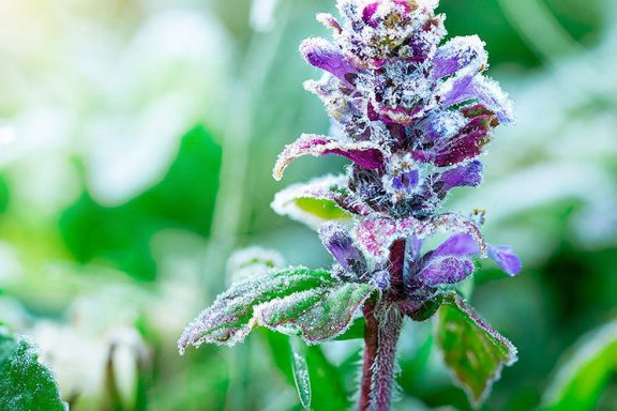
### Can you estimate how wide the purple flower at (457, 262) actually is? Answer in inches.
0.3 in

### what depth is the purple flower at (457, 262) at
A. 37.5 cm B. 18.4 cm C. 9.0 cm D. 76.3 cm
B

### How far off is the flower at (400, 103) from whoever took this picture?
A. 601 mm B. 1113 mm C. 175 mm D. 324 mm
C

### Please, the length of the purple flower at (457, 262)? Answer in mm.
15 mm

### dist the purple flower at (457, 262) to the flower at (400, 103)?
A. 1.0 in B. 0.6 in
A

